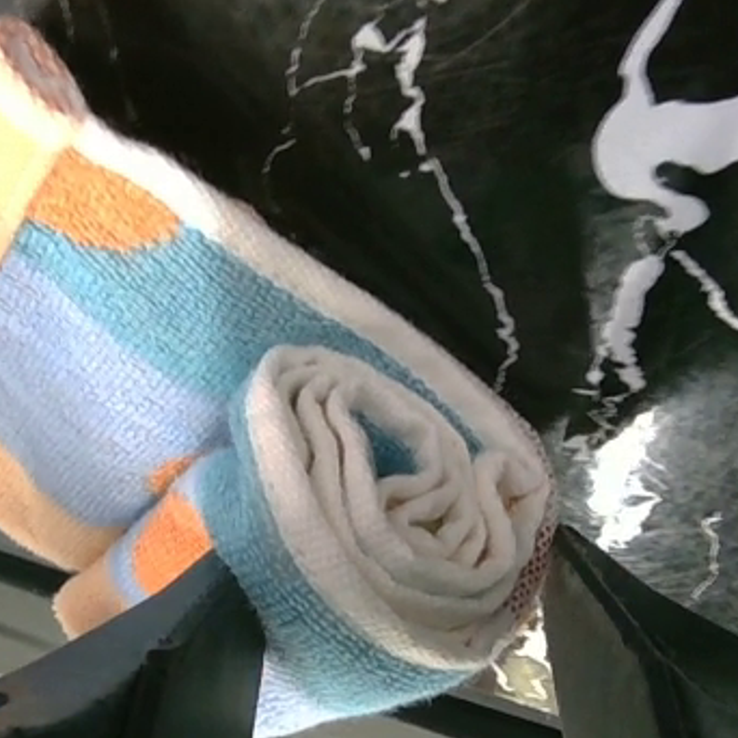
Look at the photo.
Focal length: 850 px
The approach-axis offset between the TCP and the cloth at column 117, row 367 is 1.6 centimeters.
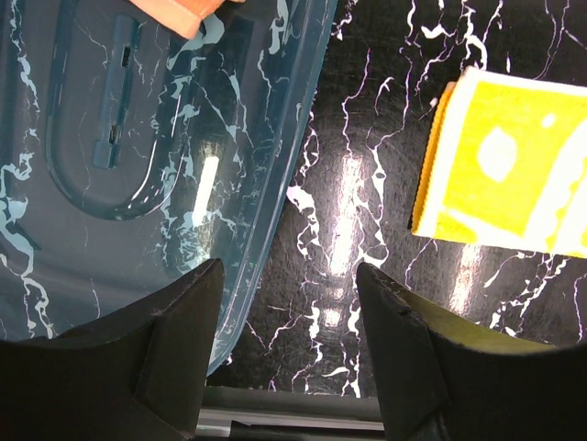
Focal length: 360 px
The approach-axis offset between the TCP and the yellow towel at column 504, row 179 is 12.1 centimeters.
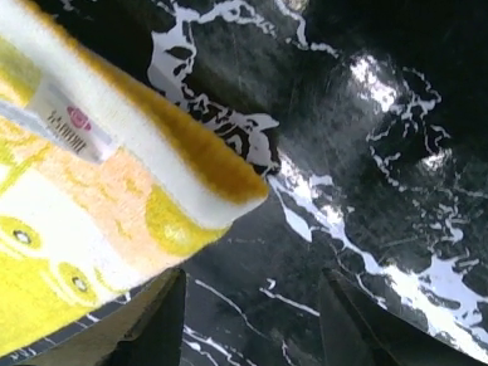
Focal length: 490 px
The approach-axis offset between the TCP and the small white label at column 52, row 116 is 4.0 centimeters.
